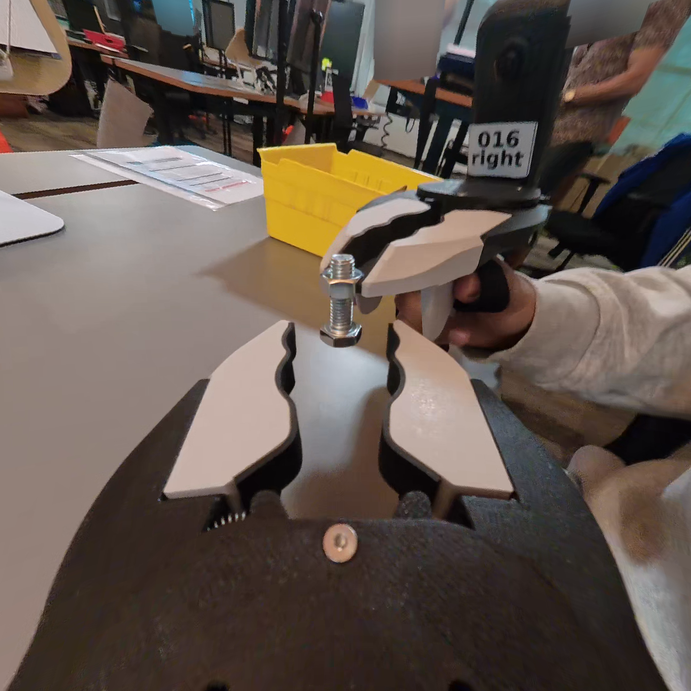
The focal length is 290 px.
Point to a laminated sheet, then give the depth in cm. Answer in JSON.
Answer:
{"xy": [175, 172], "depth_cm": 52.9}

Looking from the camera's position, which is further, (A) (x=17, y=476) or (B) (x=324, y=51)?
(B) (x=324, y=51)

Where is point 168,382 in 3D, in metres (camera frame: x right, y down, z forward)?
(-0.125, 0.026, 0.205)

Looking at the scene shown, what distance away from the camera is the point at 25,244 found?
0.285 meters

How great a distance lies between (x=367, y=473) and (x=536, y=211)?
178 millimetres

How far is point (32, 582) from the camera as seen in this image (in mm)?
121

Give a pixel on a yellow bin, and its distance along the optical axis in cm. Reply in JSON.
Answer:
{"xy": [317, 194], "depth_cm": 33.8}

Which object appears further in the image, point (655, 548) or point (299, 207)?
point (299, 207)

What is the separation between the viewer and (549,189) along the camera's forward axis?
1748 mm

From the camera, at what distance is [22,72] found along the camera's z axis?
24.5 cm

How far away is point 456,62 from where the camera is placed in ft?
4.011

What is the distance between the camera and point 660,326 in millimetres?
218

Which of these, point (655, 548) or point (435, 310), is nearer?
point (435, 310)

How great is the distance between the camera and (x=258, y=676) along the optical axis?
3.7cm

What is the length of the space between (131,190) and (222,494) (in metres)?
0.539

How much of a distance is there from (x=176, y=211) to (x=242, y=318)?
25.8 cm

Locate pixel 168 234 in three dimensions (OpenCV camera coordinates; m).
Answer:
(-0.218, -0.137, 0.357)

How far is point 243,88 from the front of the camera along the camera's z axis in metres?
2.191

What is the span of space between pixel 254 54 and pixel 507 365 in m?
1.110
